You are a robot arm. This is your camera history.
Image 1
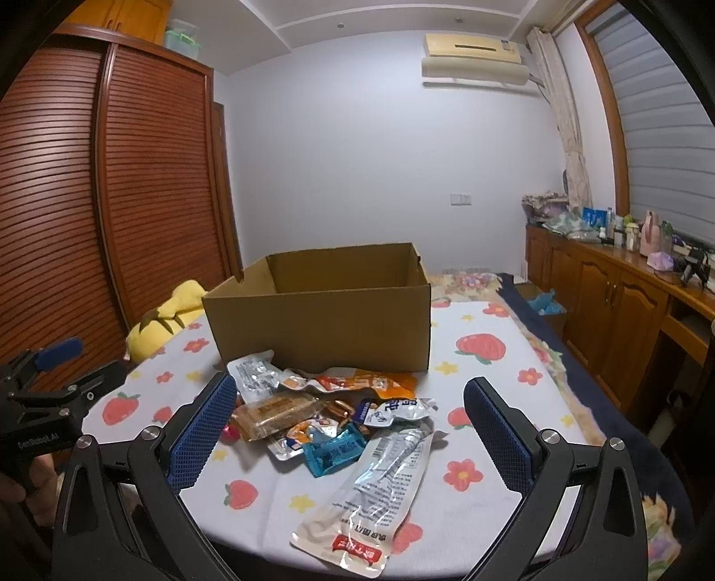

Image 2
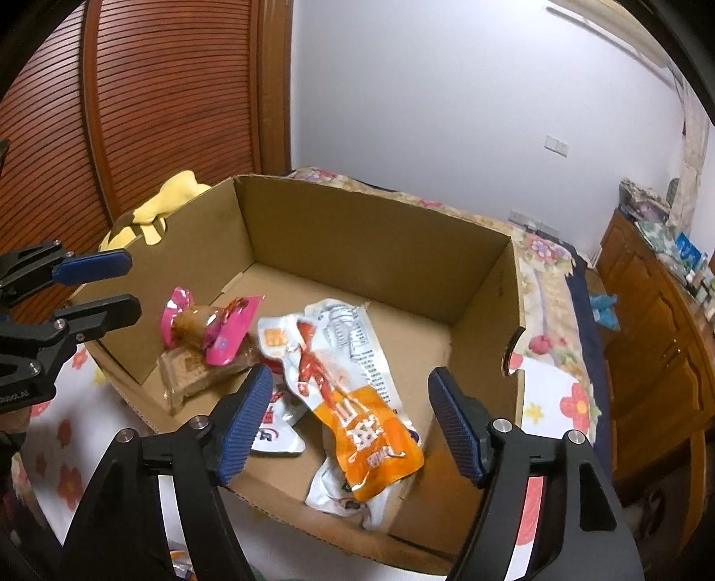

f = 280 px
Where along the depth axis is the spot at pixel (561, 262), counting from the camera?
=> Somewhere near 0.9m.
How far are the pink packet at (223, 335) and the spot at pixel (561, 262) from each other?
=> 1.2m
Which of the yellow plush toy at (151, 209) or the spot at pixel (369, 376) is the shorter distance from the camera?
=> That would be the spot at pixel (369, 376).
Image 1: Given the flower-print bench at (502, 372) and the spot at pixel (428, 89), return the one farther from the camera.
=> It's the spot at pixel (428, 89).
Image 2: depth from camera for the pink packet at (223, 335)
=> Approximately 0.2m.
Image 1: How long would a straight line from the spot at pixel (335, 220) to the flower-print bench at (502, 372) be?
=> They're about 2.0m apart.
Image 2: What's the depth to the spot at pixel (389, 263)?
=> The depth is 0.3m.
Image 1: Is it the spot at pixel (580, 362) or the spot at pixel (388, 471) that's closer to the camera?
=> The spot at pixel (388, 471) is closest.
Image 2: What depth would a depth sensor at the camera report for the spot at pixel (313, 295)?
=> Somewhere near 0.3m.
